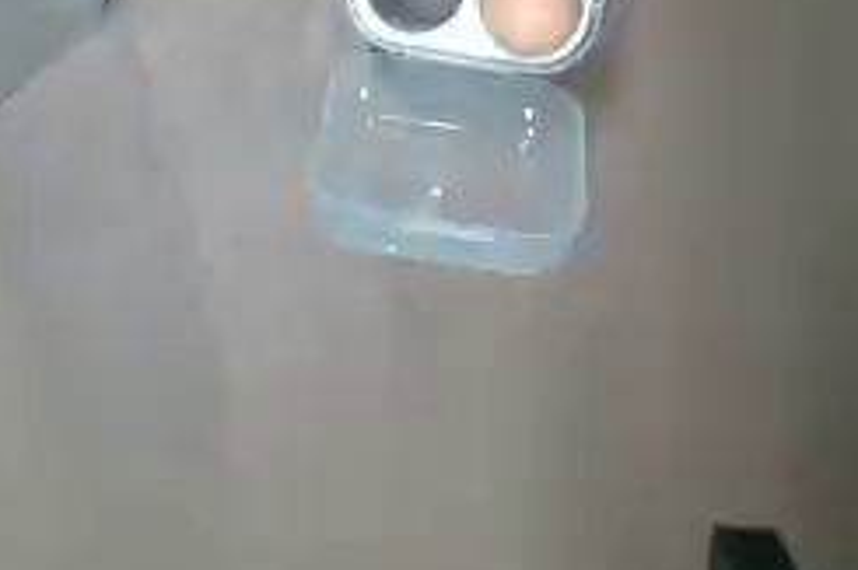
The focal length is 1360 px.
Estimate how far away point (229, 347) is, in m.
0.637
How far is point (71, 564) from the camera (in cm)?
67.0
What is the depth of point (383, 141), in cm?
55.3
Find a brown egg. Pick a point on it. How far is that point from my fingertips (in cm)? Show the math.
Where the fingertips would meet: pixel (315, 547), depth: about 15.6 cm
Brown egg: pixel (534, 1), depth: about 54.2 cm
Forward = object depth - fingertip depth = 54.2 - 15.6 = 38.6 cm
Right of the fingertips: about 6.6 cm
Down from the fingertips: about -9.3 cm
Distance = sqrt(forward^2 + right^2 + down^2) = sqrt(38.6^2 + 6.6^2 + (-9.3)^2) = 40.2 cm
